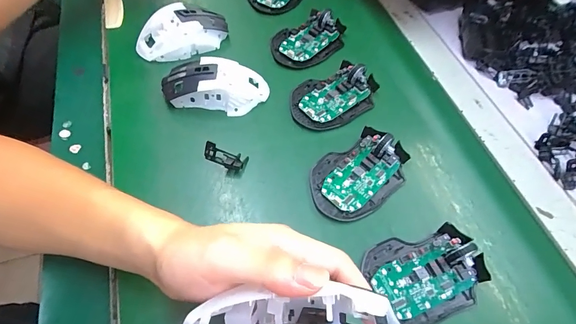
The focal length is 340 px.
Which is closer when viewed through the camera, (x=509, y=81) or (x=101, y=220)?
(x=101, y=220)

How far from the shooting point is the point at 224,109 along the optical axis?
0.38 metres

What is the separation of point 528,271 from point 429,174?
0.398ft

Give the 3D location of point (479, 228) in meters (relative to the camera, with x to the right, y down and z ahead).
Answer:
(0.184, 0.064, 0.326)

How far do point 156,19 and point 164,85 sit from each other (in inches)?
3.97

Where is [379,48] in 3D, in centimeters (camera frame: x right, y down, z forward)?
(12.5, -15.5, 46.4)

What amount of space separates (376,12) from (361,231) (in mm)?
358

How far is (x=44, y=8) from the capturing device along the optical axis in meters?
0.62

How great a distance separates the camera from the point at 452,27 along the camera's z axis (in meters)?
0.50

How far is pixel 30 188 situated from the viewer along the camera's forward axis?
0.24 meters

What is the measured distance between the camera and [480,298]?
29.1 cm

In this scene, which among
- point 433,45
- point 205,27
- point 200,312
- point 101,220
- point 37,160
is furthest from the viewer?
point 433,45

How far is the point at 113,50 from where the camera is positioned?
0.43 metres

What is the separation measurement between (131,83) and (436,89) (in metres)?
0.38

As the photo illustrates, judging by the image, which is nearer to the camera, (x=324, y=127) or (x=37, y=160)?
(x=37, y=160)

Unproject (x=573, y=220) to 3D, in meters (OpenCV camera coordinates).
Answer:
(0.286, 0.058, 0.340)

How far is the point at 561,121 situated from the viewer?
15.96 inches

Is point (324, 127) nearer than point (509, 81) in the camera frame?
Yes

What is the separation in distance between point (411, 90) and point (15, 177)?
41.3cm

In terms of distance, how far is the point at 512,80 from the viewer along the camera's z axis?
440 millimetres

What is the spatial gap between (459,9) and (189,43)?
0.41 metres

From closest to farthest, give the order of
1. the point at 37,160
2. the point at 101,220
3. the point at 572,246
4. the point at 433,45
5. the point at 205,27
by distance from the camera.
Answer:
the point at 101,220 → the point at 37,160 → the point at 572,246 → the point at 205,27 → the point at 433,45

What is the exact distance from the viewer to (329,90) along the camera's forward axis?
0.40 metres
